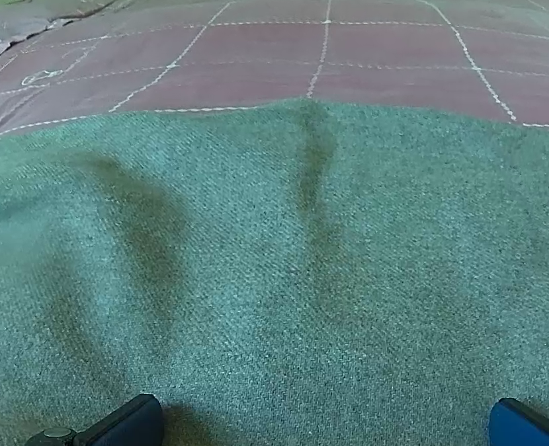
### What is the direct line distance between the pink bed at (330, 28) and the spot at (78, 402)?
(A) 226 millimeters
(B) 343 millimeters
(C) 519 millimeters
C

### What is the direct line distance between the spot at (520, 285) and the spot at (533, 300)? Use mm.
9 millimeters

### What is the direct line distance between the spot at (57, 9) and the spot at (403, 44)?
(A) 704 millimeters
(B) 1110 millimeters
(C) 1751 millimeters
A

### What is the direct line distance between the spot at (283, 423) and the spot at (284, 238)?
(A) 39 millimeters
(B) 83 millimeters
B

### Where along the depth axis is the pink bed at (330, 28), counting from the camera?
(A) 552 millimeters
(B) 347 millimeters
(C) 878 millimeters
A

### Is the spot at (284, 238) less than 90 millimeters out from the lens?
(A) No
(B) Yes
A

### Camera-to-spot at (533, 300) range?
(A) 153 millimeters
(B) 72 millimeters
A

